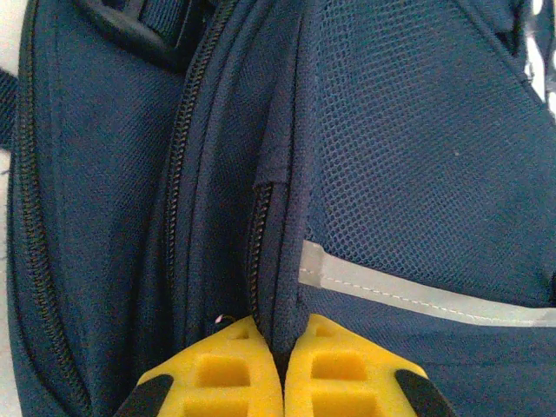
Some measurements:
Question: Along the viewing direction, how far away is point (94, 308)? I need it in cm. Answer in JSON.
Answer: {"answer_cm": 9.5}

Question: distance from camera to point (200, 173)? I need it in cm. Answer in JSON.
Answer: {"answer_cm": 9.1}

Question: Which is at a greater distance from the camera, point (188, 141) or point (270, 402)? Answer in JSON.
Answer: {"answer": "point (188, 141)"}

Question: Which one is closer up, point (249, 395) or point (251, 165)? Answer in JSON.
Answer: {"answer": "point (249, 395)"}

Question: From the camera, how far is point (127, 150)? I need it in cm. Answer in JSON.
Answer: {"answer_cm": 10.3}

